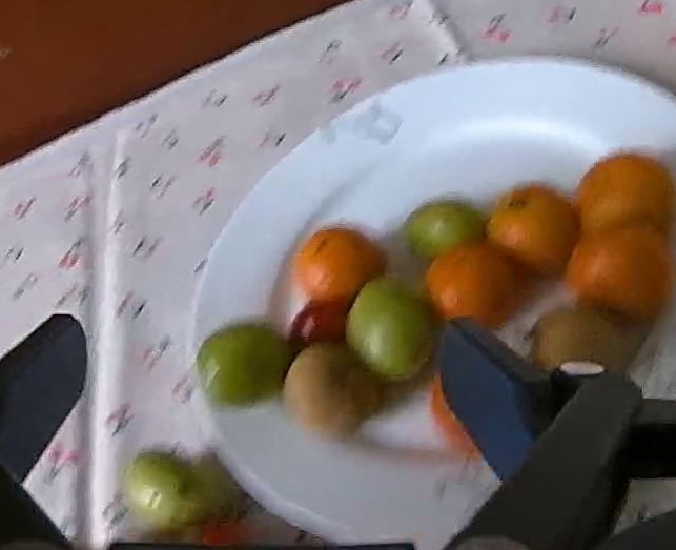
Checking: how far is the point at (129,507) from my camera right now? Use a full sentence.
The point at (129,507) has a depth from the camera of 0.271 metres.
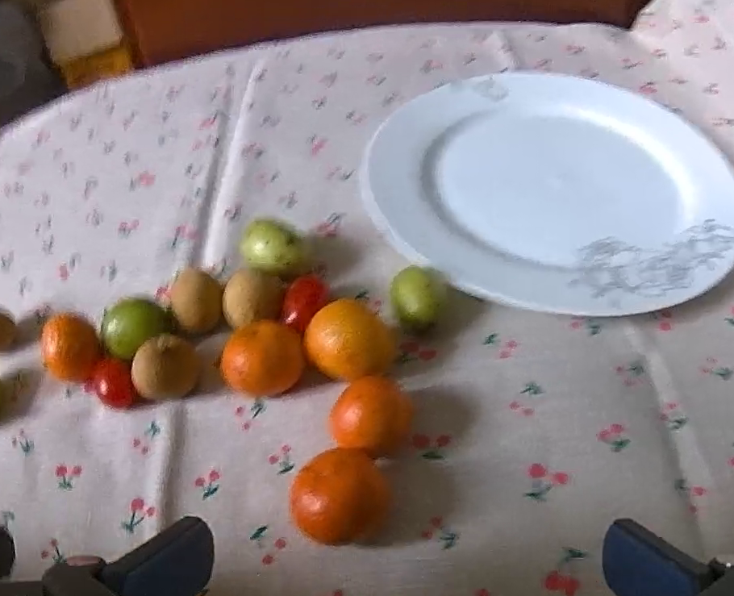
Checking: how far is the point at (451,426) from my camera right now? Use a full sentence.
The point at (451,426) has a depth from the camera of 0.220 metres.
